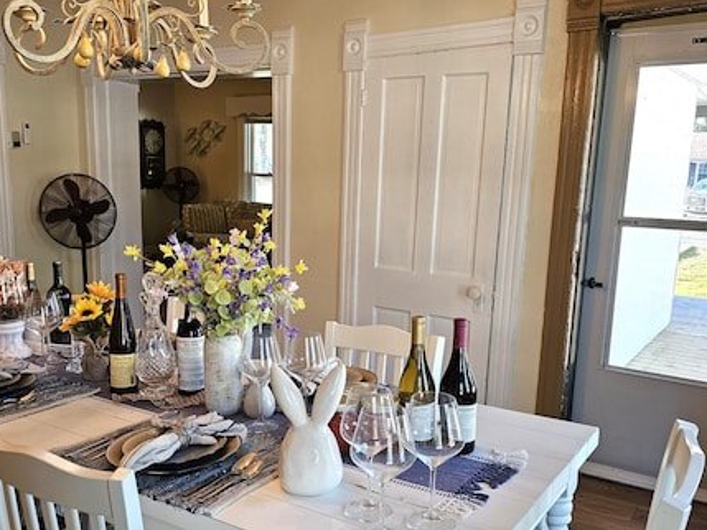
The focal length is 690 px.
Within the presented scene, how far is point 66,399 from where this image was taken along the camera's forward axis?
76.2 inches

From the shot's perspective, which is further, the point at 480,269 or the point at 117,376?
the point at 480,269

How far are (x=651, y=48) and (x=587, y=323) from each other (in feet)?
4.06

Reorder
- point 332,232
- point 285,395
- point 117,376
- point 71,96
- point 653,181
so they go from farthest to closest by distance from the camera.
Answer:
1. point 71,96
2. point 332,232
3. point 653,181
4. point 117,376
5. point 285,395

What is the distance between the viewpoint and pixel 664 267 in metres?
3.18

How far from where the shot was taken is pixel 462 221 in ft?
11.4

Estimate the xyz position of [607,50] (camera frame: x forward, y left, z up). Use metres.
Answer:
(3.18, -1.12, 0.94)

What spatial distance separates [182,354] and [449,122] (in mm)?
2047

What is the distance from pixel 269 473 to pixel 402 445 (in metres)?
0.35

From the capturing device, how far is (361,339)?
234cm

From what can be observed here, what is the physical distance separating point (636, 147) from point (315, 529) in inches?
101

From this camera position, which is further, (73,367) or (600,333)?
(600,333)

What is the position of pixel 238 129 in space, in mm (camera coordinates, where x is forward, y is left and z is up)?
(8655, 1441, 1683)

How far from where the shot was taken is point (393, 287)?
12.1ft

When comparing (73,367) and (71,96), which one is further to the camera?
(71,96)

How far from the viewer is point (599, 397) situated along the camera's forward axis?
10.9 ft

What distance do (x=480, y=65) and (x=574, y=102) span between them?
0.49 m

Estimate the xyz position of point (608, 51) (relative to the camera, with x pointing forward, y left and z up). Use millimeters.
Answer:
(3185, -1126, 939)

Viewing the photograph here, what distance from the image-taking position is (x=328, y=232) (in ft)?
12.8

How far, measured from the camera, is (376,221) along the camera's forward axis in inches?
146

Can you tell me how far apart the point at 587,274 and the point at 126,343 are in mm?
2201

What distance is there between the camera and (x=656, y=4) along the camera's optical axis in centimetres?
294

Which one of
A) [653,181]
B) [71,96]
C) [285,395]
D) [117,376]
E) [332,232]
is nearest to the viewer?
[285,395]
